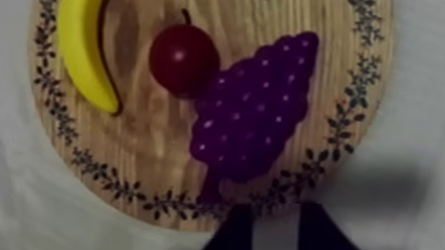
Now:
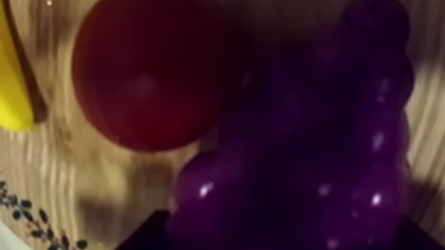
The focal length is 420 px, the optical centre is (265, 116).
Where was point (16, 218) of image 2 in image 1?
[95, 179]
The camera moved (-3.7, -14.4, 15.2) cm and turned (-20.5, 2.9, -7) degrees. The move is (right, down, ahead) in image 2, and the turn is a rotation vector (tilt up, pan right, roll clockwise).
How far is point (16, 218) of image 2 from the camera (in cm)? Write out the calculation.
Match in image 1: (95, 179)
Lens distortion: too large to triangulate
Depth by eye ≈ 18.9 cm
